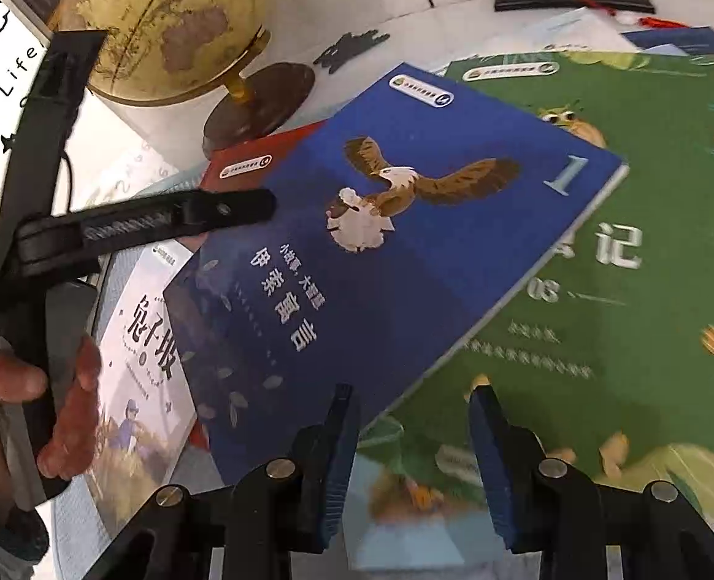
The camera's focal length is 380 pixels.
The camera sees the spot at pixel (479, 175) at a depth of fifteen centimetres.
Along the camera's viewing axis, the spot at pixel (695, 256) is nine centimetres out.
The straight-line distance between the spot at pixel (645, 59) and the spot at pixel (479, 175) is twelve centimetres.
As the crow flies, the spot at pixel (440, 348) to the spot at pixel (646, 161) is eleven centimetres.
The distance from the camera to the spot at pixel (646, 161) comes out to eleven centimetres.
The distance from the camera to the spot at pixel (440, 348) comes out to fourteen centimetres.
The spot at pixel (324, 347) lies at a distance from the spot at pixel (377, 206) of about seven centimetres.
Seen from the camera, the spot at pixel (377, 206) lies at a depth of eighteen centimetres.
